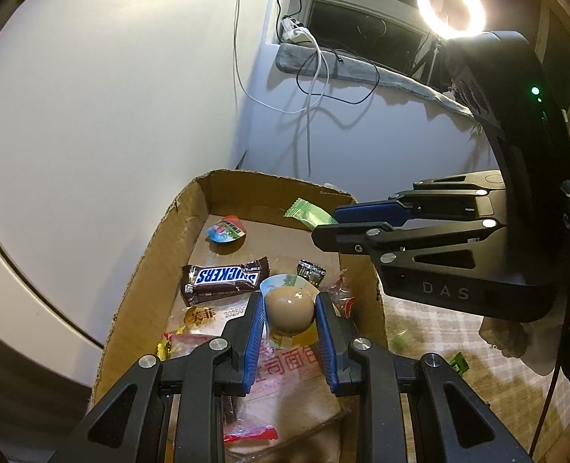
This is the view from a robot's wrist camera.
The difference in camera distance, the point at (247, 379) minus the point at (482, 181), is -46 mm.
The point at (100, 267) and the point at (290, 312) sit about 165 mm from each other.
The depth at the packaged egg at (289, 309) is 111 mm.
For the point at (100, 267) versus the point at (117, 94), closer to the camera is the point at (117, 94).
